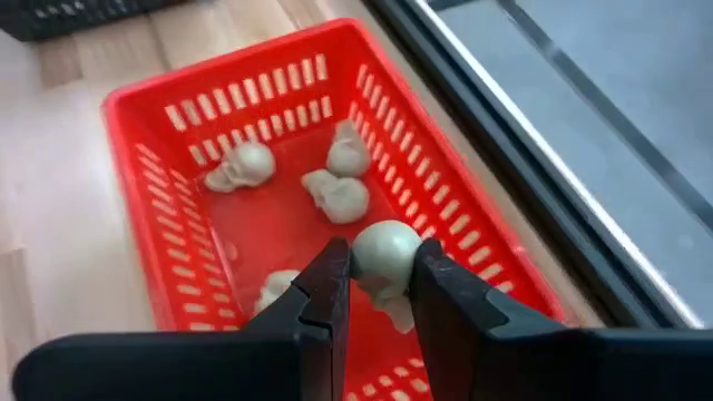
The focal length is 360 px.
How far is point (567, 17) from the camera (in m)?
1.361
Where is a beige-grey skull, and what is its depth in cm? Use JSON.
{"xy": [383, 258], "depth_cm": 9.7}
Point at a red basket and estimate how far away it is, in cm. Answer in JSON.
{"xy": [156, 191], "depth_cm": 14.0}
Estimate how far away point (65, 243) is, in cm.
17.4
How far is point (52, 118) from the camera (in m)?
0.205
